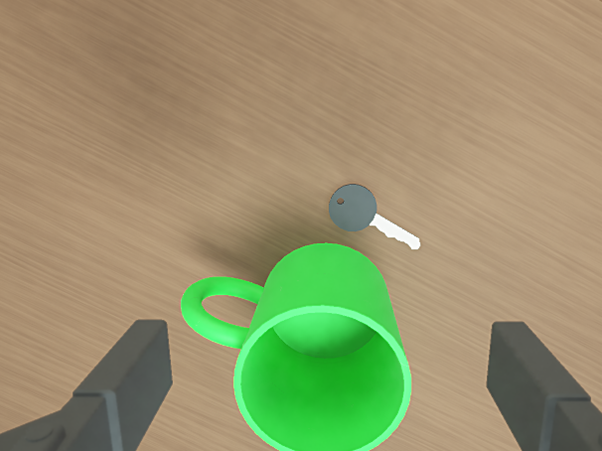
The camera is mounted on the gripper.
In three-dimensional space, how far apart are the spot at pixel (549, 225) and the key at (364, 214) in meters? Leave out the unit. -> 0.107
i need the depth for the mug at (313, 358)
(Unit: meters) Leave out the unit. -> 0.284
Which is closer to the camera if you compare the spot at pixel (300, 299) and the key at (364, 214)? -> spot at pixel (300, 299)
